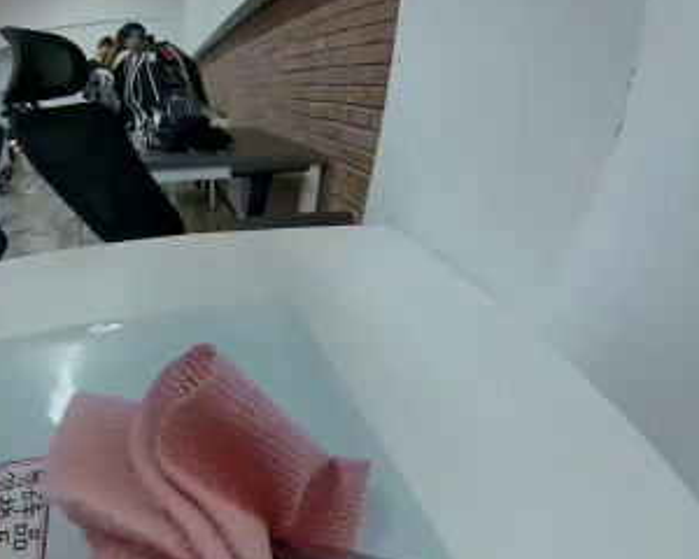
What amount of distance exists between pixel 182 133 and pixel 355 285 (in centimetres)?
113.0

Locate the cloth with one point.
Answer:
[194,513]

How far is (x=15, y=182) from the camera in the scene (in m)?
3.315

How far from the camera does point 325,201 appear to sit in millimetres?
1342

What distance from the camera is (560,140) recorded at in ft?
1.162

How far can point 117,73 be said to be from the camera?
1183 millimetres

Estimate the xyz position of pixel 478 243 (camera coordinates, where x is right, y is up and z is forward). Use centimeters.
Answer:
(16.5, 4.9, 46.2)

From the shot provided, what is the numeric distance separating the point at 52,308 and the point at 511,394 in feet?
1.388

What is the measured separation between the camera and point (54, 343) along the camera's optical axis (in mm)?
153

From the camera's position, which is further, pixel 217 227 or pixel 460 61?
pixel 217 227

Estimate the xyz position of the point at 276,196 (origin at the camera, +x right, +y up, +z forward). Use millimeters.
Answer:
(-290, 345, 1440)

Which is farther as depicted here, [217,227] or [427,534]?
[217,227]

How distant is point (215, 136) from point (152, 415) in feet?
4.438

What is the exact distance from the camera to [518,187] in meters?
0.404

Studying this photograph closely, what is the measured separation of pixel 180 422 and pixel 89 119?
1014mm

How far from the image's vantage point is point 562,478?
205 mm

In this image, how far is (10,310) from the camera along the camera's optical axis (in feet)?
0.812

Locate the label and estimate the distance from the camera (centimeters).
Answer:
(15, 518), 7.0 centimeters

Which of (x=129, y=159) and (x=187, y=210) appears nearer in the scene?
(x=129, y=159)
